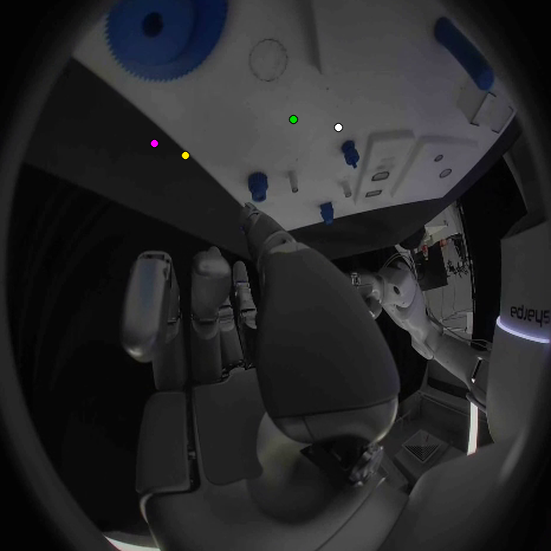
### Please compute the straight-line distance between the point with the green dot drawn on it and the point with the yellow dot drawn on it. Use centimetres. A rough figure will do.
about 10 cm

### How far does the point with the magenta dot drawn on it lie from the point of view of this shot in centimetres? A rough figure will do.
about 10 cm

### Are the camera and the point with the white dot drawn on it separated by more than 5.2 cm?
yes

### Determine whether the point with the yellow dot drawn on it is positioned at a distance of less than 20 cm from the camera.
yes

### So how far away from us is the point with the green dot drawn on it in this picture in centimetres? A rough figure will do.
about 11 cm

